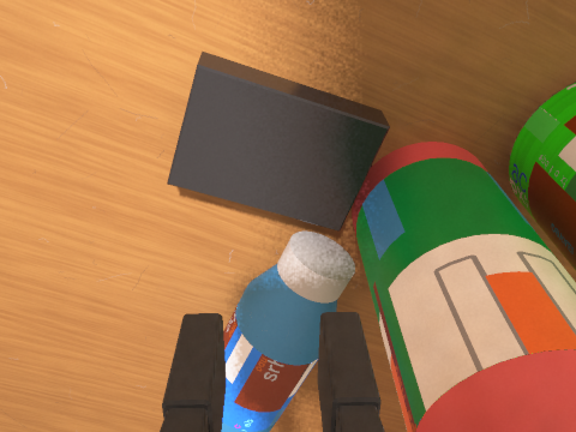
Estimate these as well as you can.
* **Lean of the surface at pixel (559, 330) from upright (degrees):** 0
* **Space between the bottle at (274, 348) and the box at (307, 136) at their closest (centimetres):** 0.9
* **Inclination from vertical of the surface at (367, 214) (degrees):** 0
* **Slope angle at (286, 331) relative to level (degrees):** 27
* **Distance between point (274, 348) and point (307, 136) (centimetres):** 8.8
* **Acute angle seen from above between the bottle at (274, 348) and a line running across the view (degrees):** 66
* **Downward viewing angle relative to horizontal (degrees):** 57
